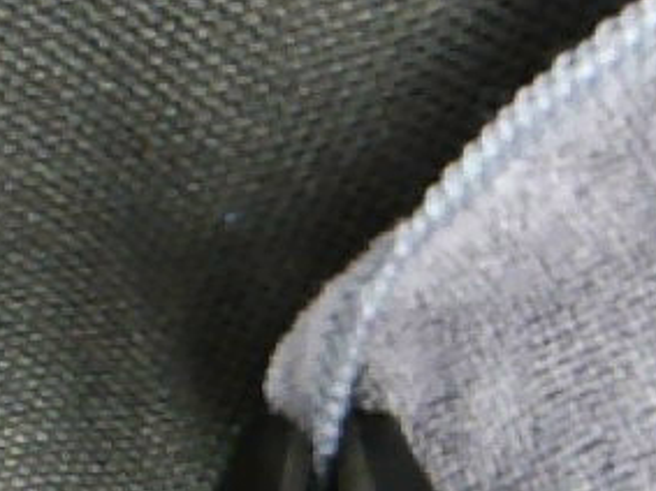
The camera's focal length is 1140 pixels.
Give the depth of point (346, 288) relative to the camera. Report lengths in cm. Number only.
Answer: 11.6
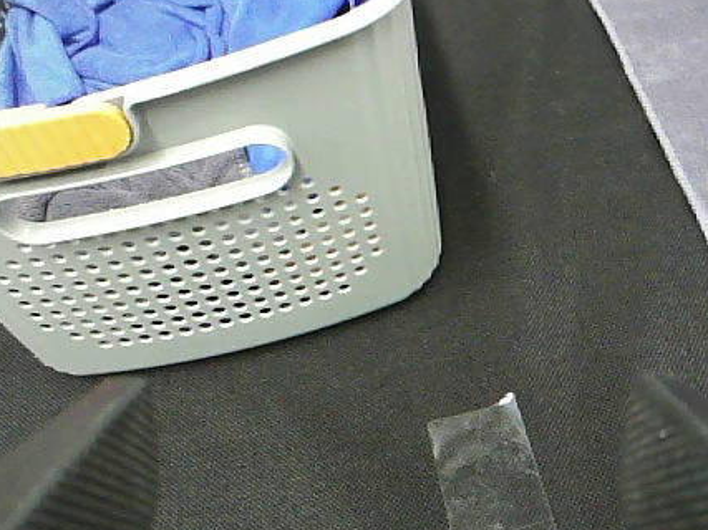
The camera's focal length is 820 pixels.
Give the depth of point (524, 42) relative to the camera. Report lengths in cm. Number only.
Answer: 55.4
